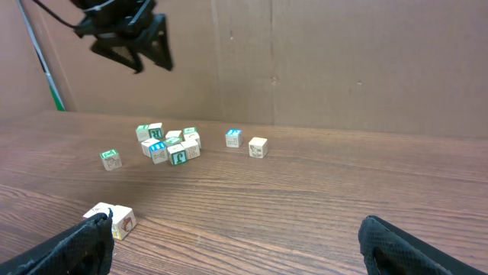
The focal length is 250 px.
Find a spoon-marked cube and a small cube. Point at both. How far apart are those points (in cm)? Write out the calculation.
Spoon-marked cube: pixel (177, 152), depth ~ 49.4 cm
Small cube: pixel (258, 143), depth ~ 49.2 cm
Offset in the image plane ~ 16.2 cm
Depth offset = 49.4 - 49.2 = 0.2 cm
Distance = sqrt(offset in the image plane**2 + depth offset**2) = sqrt(16.2**2 + 0.2**2) = 16.2 cm
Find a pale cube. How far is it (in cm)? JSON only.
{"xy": [191, 144], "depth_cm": 51.3}
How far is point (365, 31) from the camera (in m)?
0.494
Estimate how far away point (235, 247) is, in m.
0.310
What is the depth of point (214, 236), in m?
0.329
